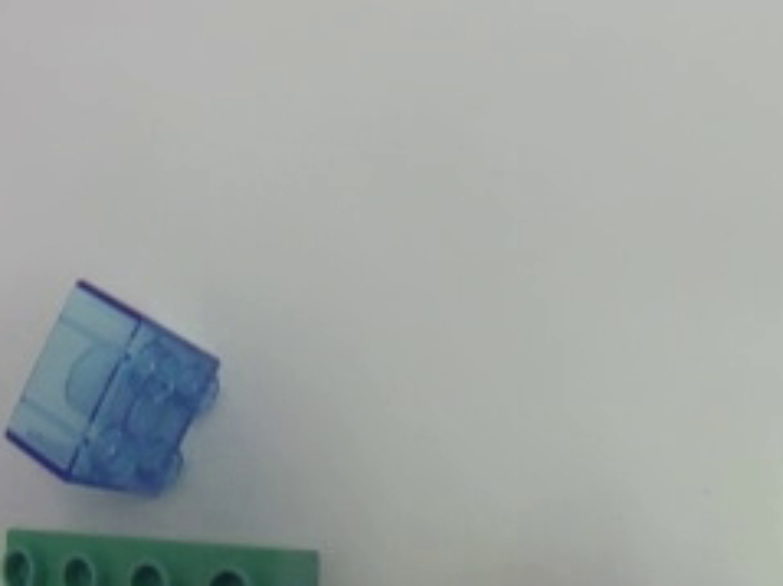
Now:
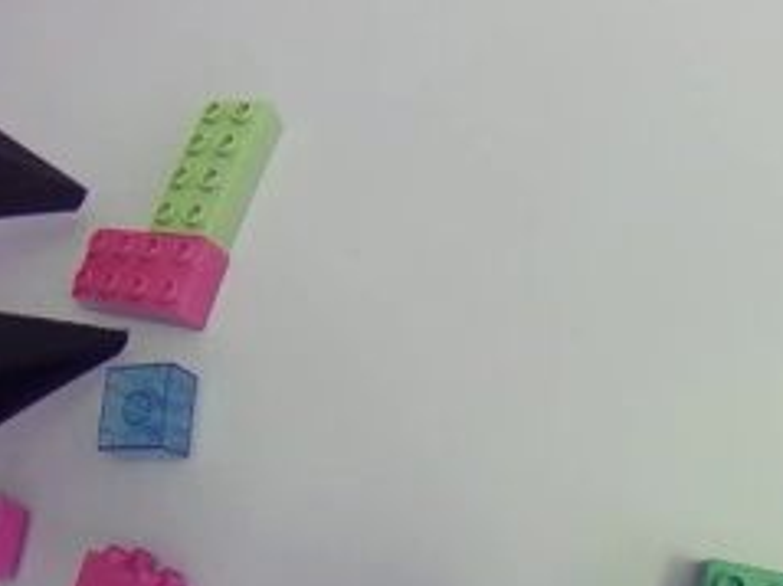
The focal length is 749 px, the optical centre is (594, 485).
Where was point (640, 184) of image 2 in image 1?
[72, 41]
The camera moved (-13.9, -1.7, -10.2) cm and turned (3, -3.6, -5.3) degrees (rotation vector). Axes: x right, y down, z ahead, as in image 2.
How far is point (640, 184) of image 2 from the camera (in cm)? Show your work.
Match in image 1: (72, 41)
Lens distortion: too large to triangulate
Estimated depth ≈ 25.6 cm
